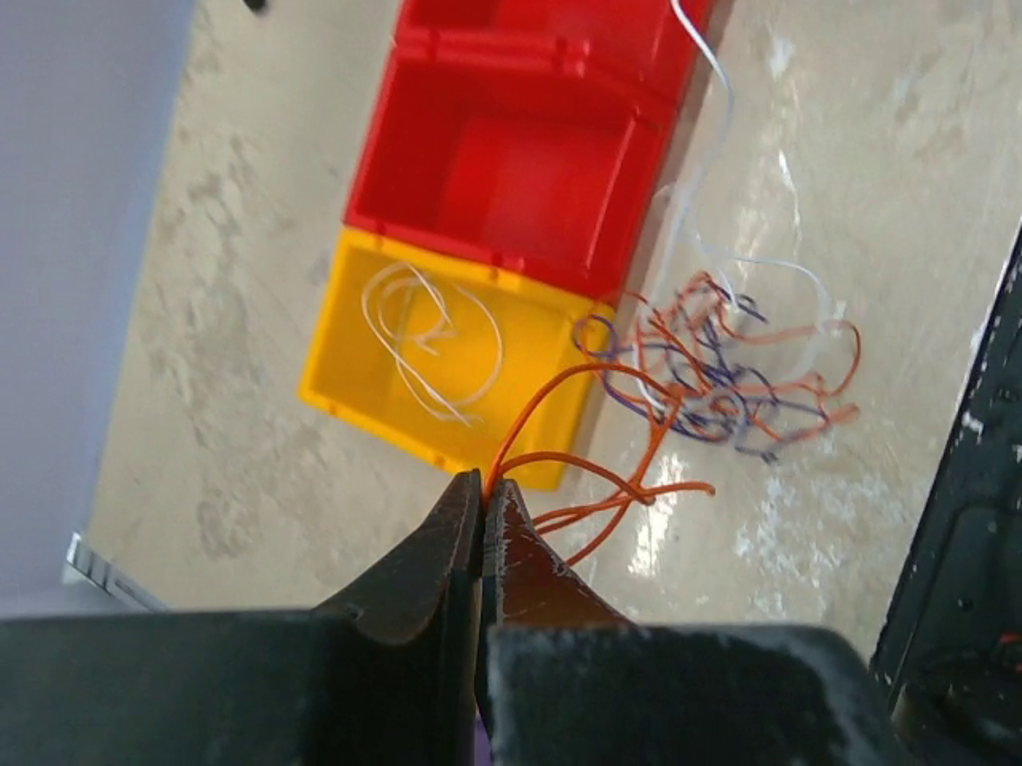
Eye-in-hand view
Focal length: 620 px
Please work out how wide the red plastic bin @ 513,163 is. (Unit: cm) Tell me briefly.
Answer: Probably around 11.6 cm.
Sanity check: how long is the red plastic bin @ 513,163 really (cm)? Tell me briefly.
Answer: 18.2 cm end to end.
